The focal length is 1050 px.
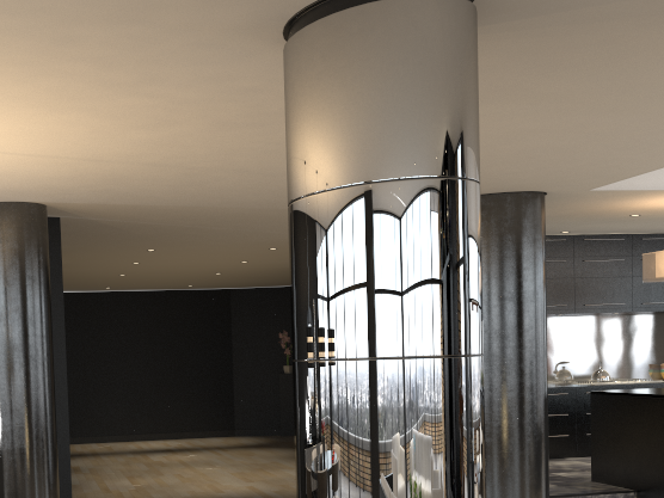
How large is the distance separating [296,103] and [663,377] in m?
10.2

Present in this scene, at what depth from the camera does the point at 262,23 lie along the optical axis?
4.08 metres

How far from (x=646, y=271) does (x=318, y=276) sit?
6.67 m

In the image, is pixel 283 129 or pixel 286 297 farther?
pixel 286 297

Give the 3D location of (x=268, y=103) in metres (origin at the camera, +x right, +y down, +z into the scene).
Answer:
(-0.32, -0.70, 5.33)

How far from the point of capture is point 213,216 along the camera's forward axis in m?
9.40

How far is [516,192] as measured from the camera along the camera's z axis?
345 inches

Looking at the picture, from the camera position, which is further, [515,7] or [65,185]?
[65,185]

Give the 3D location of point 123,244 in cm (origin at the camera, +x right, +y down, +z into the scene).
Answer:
(-222, -6, 1127)

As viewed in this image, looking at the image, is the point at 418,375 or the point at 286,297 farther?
the point at 286,297

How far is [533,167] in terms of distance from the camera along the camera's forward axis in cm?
764

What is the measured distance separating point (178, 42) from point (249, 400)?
15.5 meters

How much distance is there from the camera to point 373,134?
3669mm

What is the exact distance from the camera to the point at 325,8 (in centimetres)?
386

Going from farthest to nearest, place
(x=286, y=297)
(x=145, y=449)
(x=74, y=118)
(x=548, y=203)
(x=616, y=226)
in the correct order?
1. (x=286, y=297)
2. (x=145, y=449)
3. (x=616, y=226)
4. (x=548, y=203)
5. (x=74, y=118)

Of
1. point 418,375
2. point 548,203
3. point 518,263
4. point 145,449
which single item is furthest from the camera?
point 145,449

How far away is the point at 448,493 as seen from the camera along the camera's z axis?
3519 mm

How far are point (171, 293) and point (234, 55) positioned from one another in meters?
15.0

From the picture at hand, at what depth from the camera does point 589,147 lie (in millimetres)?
6978

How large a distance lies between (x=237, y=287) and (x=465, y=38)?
15.6m

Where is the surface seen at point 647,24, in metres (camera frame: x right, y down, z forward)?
(1.21, -0.84, 4.41)

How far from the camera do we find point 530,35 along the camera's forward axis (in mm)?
4453

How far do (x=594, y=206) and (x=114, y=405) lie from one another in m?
11.2
